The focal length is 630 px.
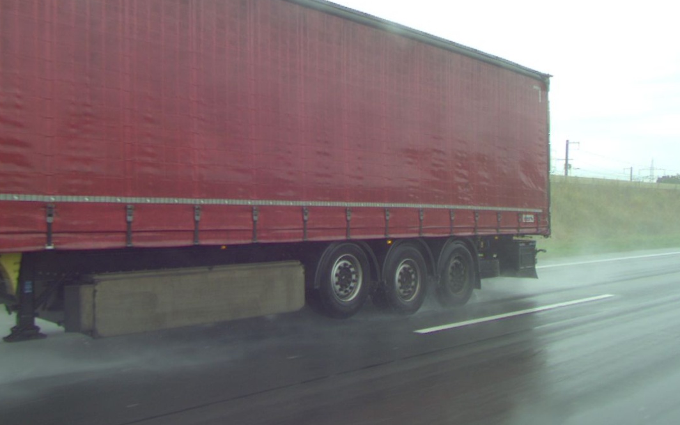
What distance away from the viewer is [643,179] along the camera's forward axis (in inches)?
2430

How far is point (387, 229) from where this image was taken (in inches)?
345

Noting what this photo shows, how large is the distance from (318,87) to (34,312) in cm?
429

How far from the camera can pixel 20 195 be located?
5.07m

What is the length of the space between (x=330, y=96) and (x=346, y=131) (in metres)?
0.49

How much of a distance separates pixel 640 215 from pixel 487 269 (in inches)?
1545

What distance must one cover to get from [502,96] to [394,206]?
340 centimetres

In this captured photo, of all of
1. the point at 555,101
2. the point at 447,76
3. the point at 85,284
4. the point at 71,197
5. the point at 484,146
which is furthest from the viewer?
the point at 555,101

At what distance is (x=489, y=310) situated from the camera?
30.3ft

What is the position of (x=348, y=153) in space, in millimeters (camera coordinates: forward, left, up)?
(8183, -96, 724)

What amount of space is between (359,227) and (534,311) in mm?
3072

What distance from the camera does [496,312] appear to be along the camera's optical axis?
931 cm

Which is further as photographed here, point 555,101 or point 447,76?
point 555,101

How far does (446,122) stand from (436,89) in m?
0.49

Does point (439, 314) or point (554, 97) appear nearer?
point (439, 314)

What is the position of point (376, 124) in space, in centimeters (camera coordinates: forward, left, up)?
(862, -47, 113)

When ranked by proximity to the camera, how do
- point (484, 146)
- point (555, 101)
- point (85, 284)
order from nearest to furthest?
point (85, 284) < point (484, 146) < point (555, 101)

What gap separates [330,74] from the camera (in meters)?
7.96

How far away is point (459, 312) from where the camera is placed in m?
8.72

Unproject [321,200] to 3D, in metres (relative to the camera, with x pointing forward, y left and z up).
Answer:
(7.76, 0.24, 0.15)

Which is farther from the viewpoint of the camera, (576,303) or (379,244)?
(576,303)

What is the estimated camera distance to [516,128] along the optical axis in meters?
11.4

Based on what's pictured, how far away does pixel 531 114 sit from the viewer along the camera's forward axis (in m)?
11.8
